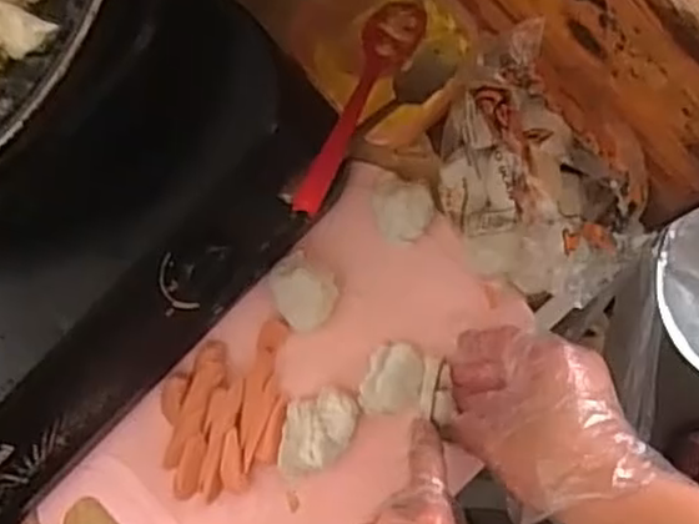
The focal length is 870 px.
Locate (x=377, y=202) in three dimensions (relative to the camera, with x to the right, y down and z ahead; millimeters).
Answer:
(18, -37, 554)

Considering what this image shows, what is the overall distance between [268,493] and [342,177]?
0.687 ft

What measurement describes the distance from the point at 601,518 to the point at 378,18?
1.125ft

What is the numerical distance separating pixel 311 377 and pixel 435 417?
0.286ft

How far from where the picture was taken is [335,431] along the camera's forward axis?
1.789ft

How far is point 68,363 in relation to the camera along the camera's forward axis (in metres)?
0.521

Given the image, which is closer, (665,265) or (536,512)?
(536,512)

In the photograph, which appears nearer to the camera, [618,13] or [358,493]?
[618,13]

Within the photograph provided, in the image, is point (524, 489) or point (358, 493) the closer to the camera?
point (524, 489)

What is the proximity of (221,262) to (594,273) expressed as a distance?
24.2 centimetres

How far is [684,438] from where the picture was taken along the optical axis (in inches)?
48.57

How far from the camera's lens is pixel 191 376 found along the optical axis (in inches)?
22.30

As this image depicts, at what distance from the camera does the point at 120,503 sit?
579 millimetres

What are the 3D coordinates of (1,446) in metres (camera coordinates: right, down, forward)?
(-0.204, 0.109, 0.520)

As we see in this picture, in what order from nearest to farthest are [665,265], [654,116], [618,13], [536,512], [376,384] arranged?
[618,13], [654,116], [536,512], [665,265], [376,384]

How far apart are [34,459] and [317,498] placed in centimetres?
17.5

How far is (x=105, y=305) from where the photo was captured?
0.515 m

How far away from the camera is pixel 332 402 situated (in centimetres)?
54.8

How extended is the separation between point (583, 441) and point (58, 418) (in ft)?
1.024

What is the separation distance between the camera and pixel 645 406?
0.604 m

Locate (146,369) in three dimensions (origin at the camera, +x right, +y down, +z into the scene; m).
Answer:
(-0.128, 0.069, 0.557)

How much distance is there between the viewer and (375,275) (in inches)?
22.50

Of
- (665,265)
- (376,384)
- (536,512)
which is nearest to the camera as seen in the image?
(536,512)
